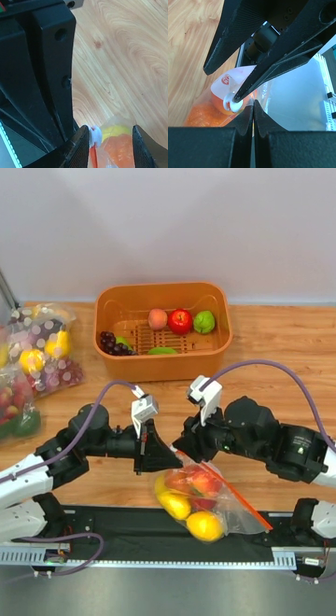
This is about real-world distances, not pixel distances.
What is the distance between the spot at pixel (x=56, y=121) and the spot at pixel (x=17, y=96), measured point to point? 33 millimeters.
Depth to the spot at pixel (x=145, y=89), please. 380 millimeters.
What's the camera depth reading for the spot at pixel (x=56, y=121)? 147 millimeters.
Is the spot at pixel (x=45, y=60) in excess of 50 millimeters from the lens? Yes.
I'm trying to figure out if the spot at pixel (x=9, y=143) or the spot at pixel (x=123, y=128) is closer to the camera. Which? The spot at pixel (x=123, y=128).
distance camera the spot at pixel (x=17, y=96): 125 millimeters.
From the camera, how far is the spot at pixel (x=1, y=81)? 115 millimeters.
